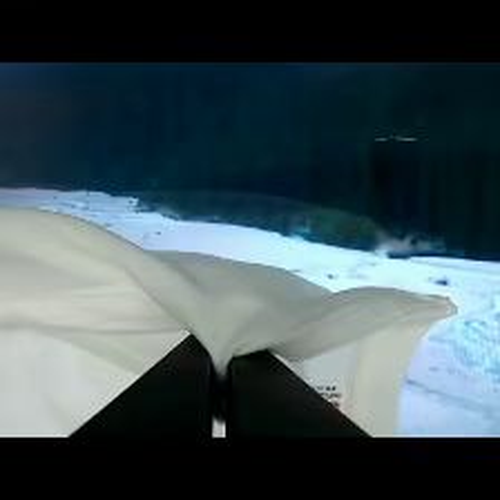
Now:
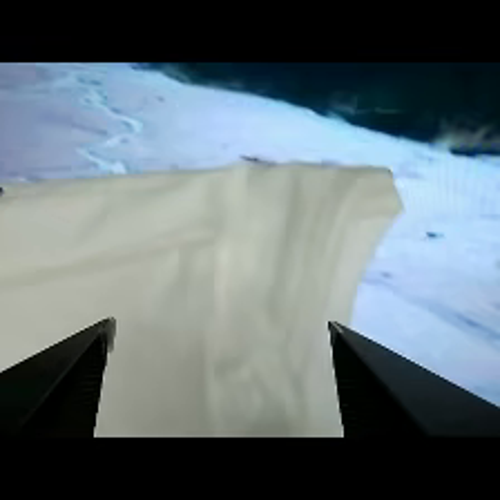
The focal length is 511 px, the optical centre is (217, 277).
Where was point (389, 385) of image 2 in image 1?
on the gripper
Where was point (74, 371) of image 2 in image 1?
on the gripper
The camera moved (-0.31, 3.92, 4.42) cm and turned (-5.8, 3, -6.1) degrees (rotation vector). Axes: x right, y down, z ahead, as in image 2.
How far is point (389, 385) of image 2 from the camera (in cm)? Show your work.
Same point in image 1: it moves with the camera, so can't triangulate
Estimated depth: about 7.8 cm
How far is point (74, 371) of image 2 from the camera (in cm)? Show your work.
Same point in image 1: it moves with the camera, so can't triangulate
Estimated depth: about 8.8 cm
